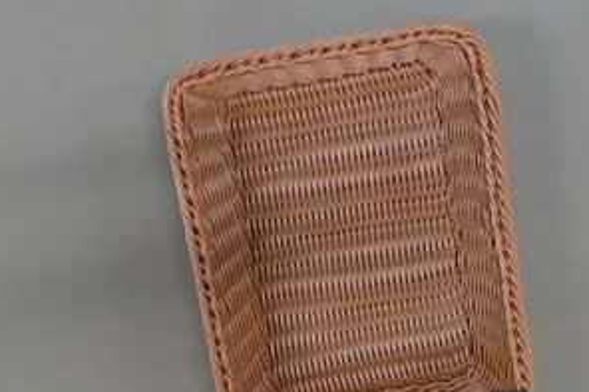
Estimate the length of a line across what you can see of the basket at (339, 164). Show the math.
True span ≈ 24.3 cm
Edges: (197, 280), (511, 228)
Apparent span = √((511 - 197)² + (280 - 228)²) = 318 px
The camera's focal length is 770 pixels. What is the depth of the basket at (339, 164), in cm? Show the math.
Depth = focal length × true span / apparent span = 770 × 24.3 / 318 = 58.8 cm
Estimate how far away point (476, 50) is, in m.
0.554
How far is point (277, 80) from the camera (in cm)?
61.4
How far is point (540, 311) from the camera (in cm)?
64.5
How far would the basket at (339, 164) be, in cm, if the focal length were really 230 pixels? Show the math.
Depth = focal length × true span / apparent span = 230 × 24.3 / 318 = 17.6 cm
